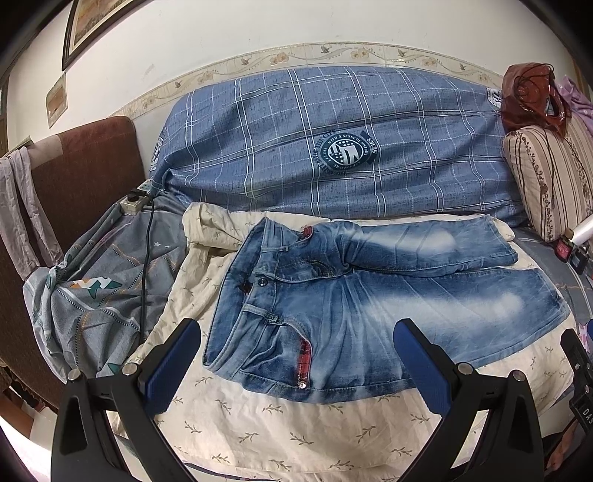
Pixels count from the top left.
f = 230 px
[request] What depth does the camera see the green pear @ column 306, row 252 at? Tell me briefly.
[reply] I don't see any green pear in this image.
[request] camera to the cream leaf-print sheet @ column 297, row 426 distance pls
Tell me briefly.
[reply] The cream leaf-print sheet @ column 297, row 426 sits about 20.2 centimetres away.
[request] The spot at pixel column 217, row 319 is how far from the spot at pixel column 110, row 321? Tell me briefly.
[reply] Straight line: 18.0 centimetres.
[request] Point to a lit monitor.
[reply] There isn't a lit monitor in this view.
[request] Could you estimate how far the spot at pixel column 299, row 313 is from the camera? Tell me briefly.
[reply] Its depth is about 31.0 centimetres.
